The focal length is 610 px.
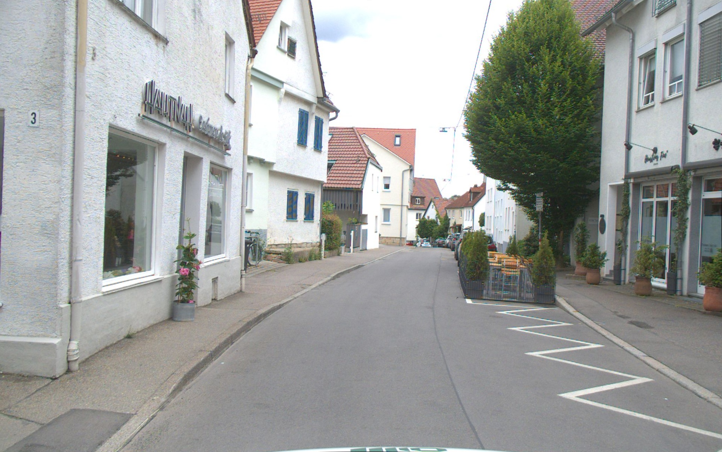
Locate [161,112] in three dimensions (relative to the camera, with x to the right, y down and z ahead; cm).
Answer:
(-260, -132, 769)

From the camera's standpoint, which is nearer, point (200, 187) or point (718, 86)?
point (200, 187)

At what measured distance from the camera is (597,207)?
74.2 ft

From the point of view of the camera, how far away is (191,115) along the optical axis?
28.6ft

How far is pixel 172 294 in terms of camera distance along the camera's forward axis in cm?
831

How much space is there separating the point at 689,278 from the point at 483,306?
19.2 feet

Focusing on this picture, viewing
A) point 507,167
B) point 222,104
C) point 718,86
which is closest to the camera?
point 222,104

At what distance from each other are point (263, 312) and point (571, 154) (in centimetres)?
1407

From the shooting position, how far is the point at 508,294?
15423mm

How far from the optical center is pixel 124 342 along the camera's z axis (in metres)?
6.76

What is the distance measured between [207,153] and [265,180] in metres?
11.6

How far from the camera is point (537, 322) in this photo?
1055 centimetres

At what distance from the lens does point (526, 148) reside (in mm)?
20791

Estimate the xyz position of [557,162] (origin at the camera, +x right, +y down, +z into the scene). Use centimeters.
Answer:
(767, -228, 2442)

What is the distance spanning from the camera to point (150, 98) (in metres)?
7.19

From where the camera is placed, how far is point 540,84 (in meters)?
20.9

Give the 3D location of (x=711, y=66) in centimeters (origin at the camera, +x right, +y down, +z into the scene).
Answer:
(805, -348, 1418)

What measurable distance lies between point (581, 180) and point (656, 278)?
22.0 ft

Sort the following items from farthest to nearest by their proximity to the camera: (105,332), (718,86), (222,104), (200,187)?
(718,86) > (222,104) > (200,187) > (105,332)

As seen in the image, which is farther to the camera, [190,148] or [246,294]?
[246,294]

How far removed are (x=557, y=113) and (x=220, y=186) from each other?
41.4 ft

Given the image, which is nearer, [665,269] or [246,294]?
[246,294]

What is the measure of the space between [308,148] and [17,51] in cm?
1860
